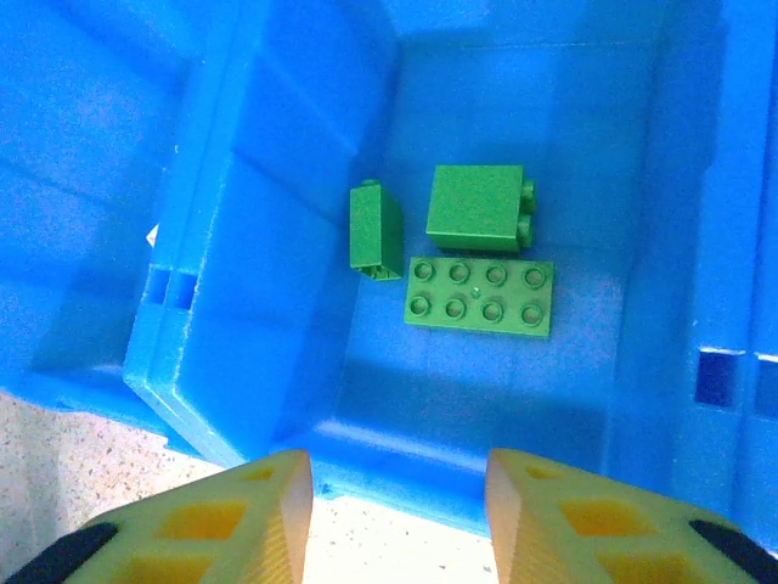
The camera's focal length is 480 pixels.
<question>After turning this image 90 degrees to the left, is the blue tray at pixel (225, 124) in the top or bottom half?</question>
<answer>bottom</answer>
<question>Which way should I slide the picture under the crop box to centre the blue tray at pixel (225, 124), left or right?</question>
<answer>right</answer>
